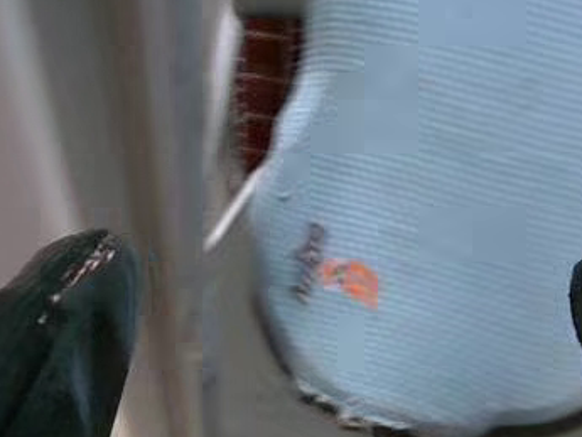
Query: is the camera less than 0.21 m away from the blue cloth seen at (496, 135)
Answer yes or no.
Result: no
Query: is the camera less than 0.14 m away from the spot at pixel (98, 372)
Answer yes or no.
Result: yes
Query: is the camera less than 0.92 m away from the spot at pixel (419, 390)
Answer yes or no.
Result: yes
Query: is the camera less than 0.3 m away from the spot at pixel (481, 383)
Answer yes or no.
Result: no
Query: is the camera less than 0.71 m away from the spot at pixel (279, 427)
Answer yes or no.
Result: yes
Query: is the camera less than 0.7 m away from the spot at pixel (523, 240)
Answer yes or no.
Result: yes
